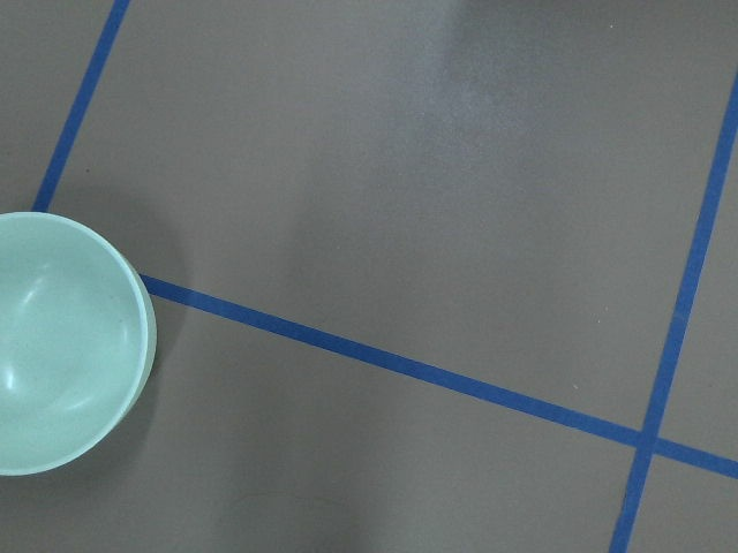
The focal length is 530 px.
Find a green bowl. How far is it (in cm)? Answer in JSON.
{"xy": [77, 325], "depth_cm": 32.2}
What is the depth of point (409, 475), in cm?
32.0
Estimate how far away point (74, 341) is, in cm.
32.1
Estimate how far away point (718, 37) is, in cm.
34.1
